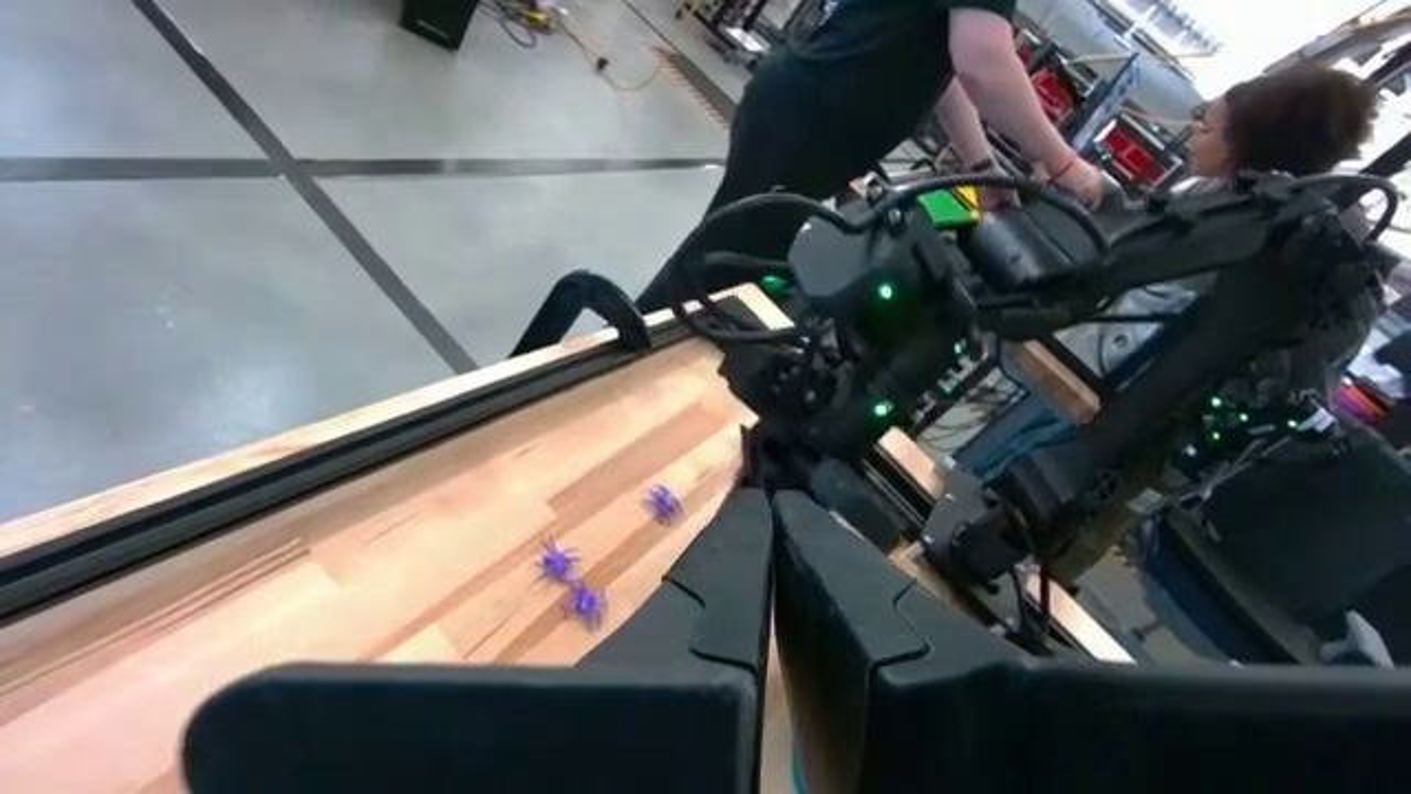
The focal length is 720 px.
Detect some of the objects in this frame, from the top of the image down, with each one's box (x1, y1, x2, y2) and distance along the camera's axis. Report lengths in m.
- purple spiky ball: [646, 485, 683, 523], 0.553 m
- purple spiky ball: [538, 543, 578, 584], 0.457 m
- purple spiky ball: [562, 580, 606, 631], 0.448 m

